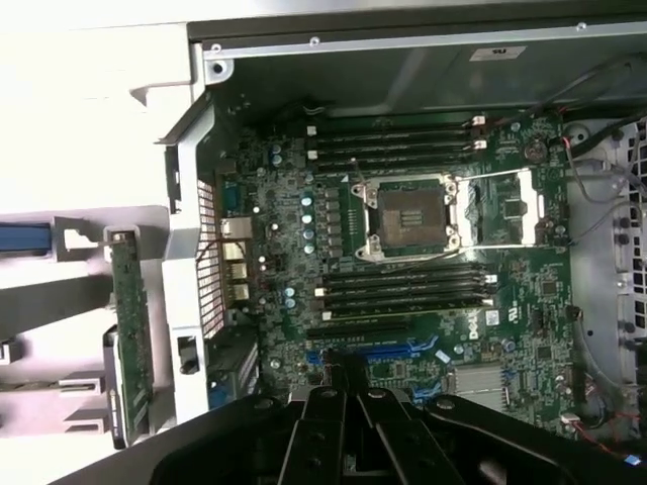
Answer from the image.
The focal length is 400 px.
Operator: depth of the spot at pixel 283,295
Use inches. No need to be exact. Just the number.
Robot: 14
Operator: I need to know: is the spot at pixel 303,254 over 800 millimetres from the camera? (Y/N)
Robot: N.
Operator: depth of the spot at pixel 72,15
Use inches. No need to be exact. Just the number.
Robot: 14
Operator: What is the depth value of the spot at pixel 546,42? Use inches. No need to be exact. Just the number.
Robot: 9
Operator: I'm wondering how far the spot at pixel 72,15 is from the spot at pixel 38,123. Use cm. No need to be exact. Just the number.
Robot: 10
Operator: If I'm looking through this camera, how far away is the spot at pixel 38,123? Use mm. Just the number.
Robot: 363
